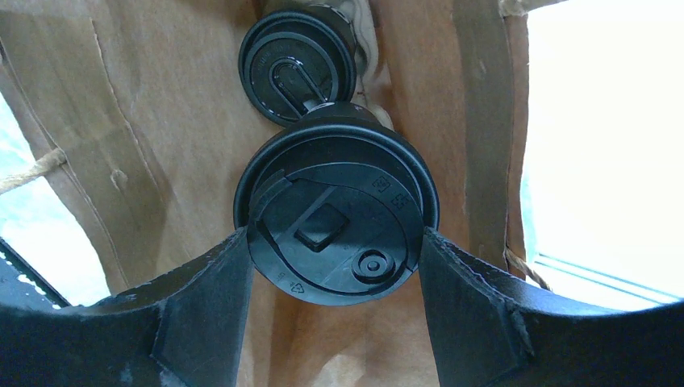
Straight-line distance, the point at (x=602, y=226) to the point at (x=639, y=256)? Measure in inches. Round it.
Just about 3 inches.
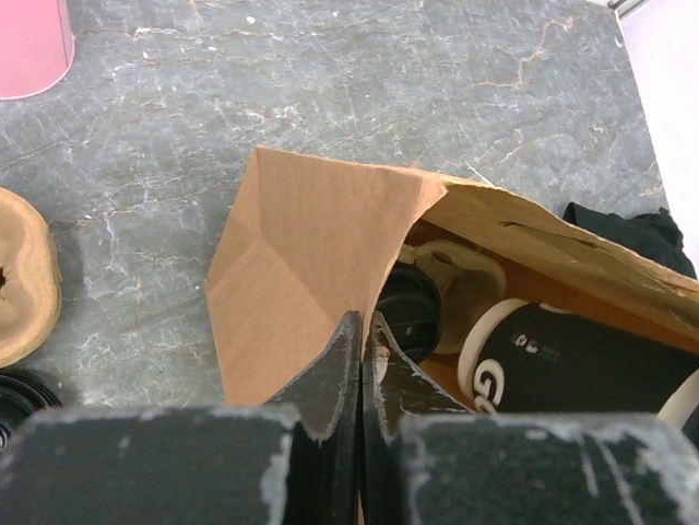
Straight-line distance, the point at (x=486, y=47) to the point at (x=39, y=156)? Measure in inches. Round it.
Just about 20 inches.
